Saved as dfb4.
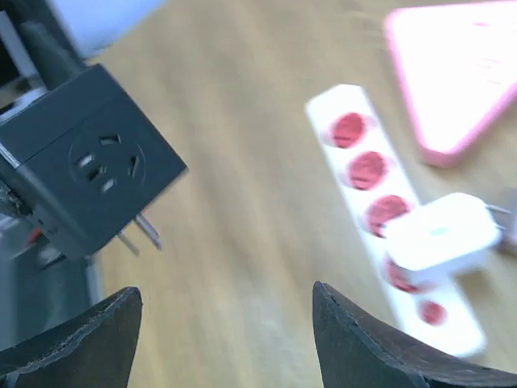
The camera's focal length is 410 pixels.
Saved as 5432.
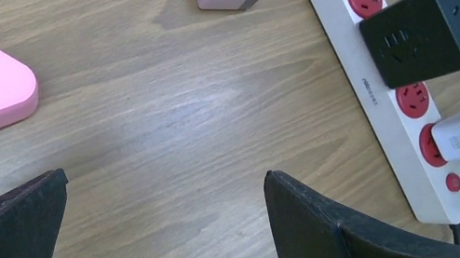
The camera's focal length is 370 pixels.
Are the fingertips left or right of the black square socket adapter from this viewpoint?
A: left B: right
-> A
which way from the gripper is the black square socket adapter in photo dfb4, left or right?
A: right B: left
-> B
